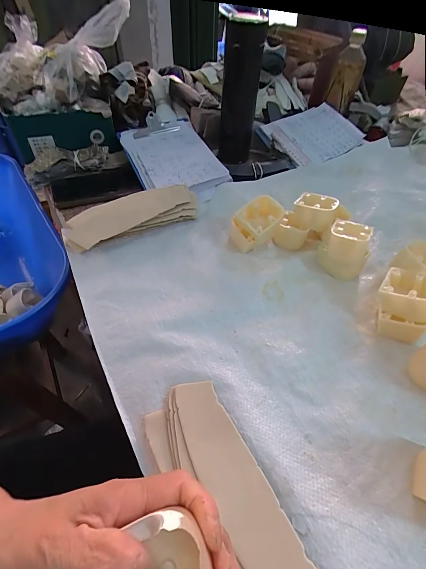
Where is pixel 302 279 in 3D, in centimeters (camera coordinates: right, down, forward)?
(12.4, -0.7, 41.0)

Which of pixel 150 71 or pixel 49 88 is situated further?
pixel 150 71

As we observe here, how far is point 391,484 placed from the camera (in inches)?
10.14

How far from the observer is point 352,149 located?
65.6cm

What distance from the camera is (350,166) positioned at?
2.043ft

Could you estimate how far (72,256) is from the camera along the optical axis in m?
0.417

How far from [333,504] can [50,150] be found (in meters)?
0.625

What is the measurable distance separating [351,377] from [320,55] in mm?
747

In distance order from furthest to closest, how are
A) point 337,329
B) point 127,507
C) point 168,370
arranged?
point 337,329 → point 168,370 → point 127,507

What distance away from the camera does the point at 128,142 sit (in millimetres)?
579

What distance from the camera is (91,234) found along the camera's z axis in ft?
1.298

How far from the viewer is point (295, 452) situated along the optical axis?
0.883 ft

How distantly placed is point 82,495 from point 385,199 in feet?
1.965

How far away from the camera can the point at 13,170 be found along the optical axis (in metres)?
0.735

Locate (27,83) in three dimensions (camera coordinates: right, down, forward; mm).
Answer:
(-348, -378, 556)

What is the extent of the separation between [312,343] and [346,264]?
12.5 centimetres

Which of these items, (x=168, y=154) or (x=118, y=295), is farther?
(x=168, y=154)

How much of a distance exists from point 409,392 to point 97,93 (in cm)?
69.4

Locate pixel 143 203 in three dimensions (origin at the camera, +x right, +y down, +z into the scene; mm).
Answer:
(-106, -123, 447)

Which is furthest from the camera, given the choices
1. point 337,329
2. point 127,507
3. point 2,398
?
point 2,398

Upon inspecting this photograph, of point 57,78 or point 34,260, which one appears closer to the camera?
point 57,78

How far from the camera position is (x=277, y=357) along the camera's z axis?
1.077 feet

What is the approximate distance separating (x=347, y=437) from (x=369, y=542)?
0.076 metres
